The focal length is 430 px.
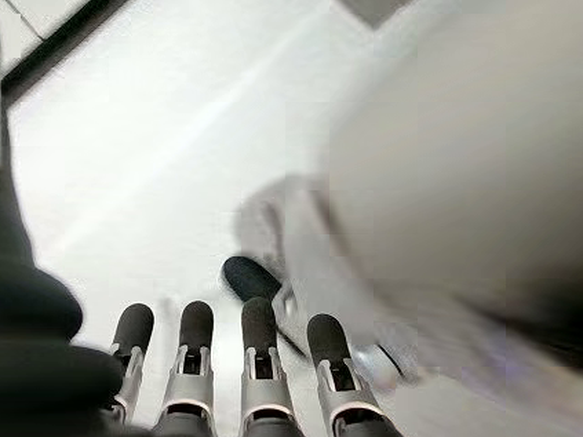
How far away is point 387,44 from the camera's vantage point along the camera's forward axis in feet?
2.480

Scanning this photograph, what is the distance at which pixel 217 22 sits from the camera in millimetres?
722

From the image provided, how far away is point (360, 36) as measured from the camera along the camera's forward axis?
2.459 ft

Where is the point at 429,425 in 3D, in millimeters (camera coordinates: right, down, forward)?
(193, 302, 678)

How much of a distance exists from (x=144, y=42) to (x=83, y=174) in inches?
9.61

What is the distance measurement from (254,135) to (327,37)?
0.202 metres

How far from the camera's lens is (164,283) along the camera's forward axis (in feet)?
2.098

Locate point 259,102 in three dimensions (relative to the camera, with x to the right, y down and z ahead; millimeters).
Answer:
(-53, -187, 707)

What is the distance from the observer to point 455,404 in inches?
27.15

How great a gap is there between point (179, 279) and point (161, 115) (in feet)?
0.882

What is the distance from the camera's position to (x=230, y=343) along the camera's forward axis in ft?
2.102

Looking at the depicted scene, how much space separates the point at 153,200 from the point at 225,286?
0.581ft

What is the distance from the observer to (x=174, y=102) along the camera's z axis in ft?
2.259

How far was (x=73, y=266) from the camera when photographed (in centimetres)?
61.8

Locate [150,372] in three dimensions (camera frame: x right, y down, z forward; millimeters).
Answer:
(-209, 231, 613)

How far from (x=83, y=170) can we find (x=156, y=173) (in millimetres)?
118

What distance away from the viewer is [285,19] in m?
0.739

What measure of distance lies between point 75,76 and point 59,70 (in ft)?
0.087
